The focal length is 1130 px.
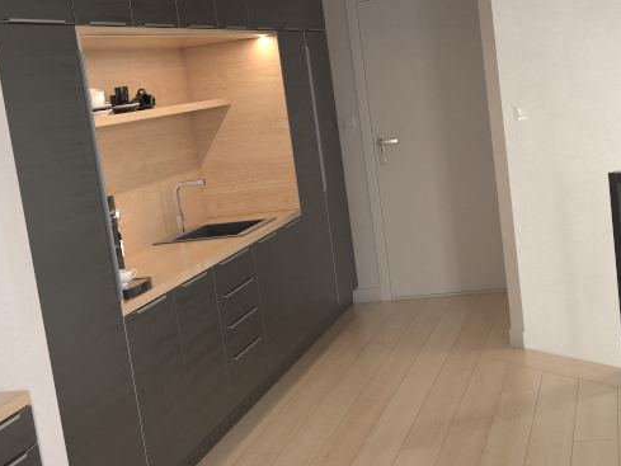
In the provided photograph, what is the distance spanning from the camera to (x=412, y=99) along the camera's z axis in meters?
7.69

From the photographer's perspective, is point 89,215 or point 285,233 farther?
point 285,233

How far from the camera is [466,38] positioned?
24.7 ft

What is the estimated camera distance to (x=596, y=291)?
638cm

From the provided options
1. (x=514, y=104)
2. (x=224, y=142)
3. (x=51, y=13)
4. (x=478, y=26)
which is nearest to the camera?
(x=51, y=13)

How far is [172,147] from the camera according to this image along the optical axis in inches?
254

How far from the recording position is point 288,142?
21.9 feet

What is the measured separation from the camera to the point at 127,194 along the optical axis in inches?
229

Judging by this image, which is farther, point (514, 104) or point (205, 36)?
point (514, 104)

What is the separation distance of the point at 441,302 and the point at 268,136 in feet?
5.89

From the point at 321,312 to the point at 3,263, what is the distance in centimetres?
366

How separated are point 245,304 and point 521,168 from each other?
1.67 m

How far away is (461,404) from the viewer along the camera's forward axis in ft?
17.4

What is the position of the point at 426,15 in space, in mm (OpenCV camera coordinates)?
(769, -1443, 7580)

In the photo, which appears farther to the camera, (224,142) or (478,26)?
(478,26)

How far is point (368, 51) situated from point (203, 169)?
1599mm

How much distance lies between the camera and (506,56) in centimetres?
597

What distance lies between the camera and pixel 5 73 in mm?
3601

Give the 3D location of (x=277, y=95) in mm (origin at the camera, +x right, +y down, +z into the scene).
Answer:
(-195, -803, 6652)

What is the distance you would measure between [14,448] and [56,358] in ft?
1.30

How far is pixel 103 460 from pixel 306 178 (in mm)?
3249

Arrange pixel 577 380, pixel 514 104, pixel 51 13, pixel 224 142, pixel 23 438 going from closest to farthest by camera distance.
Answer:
pixel 23 438
pixel 51 13
pixel 577 380
pixel 514 104
pixel 224 142

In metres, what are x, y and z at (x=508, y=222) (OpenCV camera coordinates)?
(1.07, -0.05, 6.09)
